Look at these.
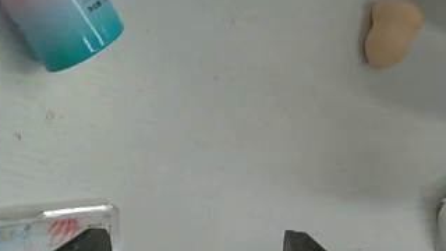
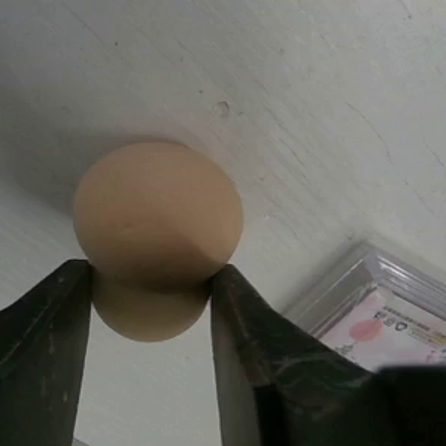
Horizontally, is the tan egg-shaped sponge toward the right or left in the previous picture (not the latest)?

right

